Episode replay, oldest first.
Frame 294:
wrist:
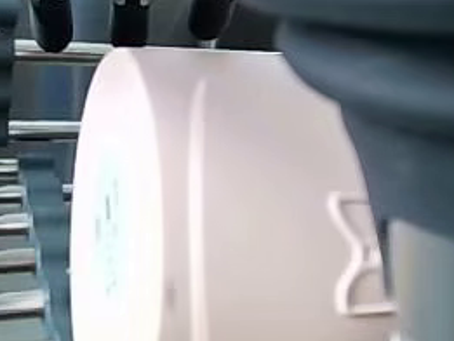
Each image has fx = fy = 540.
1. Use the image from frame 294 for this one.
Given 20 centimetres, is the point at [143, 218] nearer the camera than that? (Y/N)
Y.
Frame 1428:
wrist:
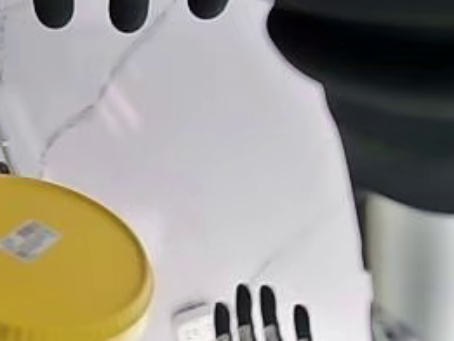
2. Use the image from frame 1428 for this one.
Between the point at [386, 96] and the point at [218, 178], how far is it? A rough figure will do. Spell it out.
Seventy-two centimetres.
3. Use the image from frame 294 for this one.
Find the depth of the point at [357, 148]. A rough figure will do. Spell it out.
Seven centimetres.
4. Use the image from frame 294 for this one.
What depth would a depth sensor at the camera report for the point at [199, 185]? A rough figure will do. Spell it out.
Eight centimetres.
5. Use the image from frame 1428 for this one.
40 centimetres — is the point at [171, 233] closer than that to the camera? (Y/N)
N.
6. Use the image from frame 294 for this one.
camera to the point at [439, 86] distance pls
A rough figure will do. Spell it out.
Six centimetres.
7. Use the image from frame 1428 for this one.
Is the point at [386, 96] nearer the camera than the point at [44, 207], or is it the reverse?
The point at [386, 96].
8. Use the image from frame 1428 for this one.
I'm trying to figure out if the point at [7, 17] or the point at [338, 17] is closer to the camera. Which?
The point at [338, 17].
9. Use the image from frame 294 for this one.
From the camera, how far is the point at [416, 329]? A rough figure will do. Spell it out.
Eight centimetres.
